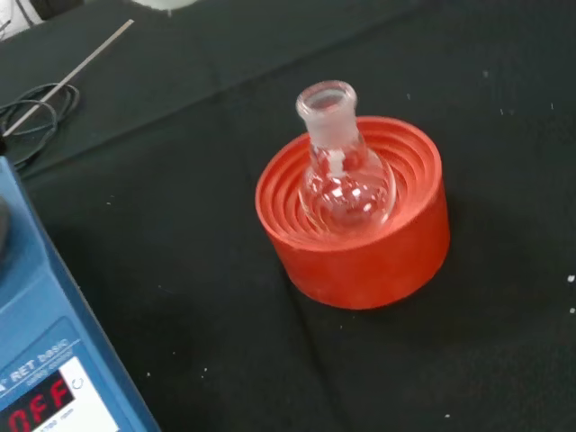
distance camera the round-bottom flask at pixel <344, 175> 266 millimeters
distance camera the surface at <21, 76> 604 millimeters
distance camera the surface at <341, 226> 271 millimeters
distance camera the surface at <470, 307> 263 millimeters
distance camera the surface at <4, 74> 622 millimeters
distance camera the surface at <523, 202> 296 millimeters
